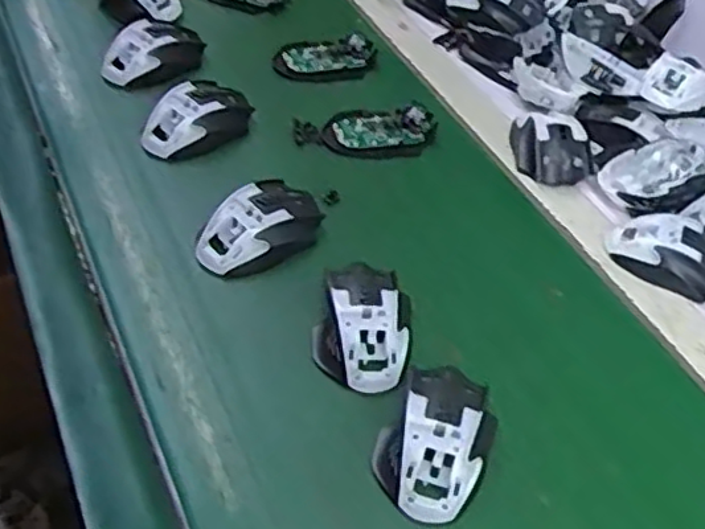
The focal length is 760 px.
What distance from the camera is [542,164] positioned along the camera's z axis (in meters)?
0.75

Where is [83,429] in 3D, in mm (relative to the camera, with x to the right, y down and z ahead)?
(-180, 110, 512)

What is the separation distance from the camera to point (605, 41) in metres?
0.89

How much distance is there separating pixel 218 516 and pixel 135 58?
1.655 ft

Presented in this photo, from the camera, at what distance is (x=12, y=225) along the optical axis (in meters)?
0.64

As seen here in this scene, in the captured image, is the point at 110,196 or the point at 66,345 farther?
the point at 110,196

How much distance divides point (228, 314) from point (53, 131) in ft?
0.96

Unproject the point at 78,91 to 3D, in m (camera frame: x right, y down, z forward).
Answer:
(-0.287, -0.181, 0.801)

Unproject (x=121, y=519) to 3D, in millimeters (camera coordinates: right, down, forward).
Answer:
(-146, 161, 482)

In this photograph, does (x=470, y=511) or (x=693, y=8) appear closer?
(x=470, y=511)

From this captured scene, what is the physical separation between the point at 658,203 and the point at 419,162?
232 millimetres

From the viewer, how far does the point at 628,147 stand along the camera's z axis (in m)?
0.79

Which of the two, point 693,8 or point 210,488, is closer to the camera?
point 210,488

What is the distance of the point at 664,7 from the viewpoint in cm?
89.2

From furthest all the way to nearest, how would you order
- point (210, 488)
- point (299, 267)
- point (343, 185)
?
point (343, 185)
point (299, 267)
point (210, 488)

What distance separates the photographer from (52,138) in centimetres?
74.6

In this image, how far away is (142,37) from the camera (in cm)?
80.9

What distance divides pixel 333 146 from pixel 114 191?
218mm

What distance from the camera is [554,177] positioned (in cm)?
74.8

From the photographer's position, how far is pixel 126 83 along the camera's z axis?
0.82 metres

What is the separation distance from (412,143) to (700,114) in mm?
314

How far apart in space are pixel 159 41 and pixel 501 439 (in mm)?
552

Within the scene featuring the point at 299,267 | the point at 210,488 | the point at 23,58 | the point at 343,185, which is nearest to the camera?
the point at 210,488
